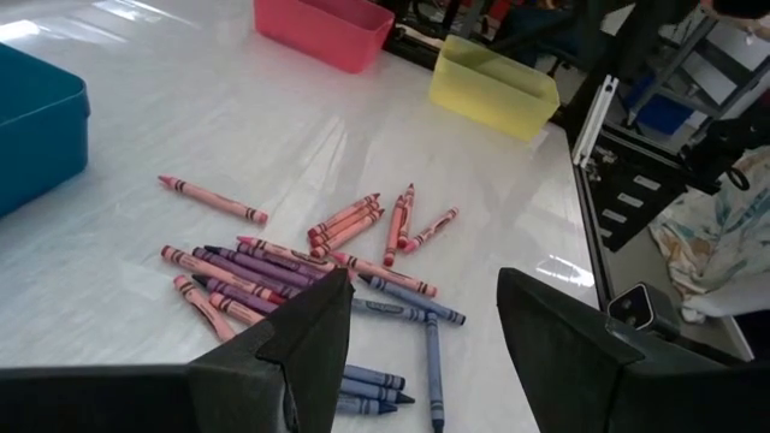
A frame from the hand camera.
Question: For the pink crayon at pixel (185,188) to reach the blue crayon at pixel (375,282), which vertical direction in the image does it need to move?
[A] up [B] down
Answer: B

Question: If the purple crayon at pixel (253,301) were picked up and set down at the blue crayon at pixel (375,282), which way would it have moved across the image: left or right?
[A] right [B] left
Answer: A

Question: To reach the blue crayon at pixel (375,282), which way would the pink crayon at pixel (185,188) need to slide across the image, right or left?
[A] right [B] left
Answer: A

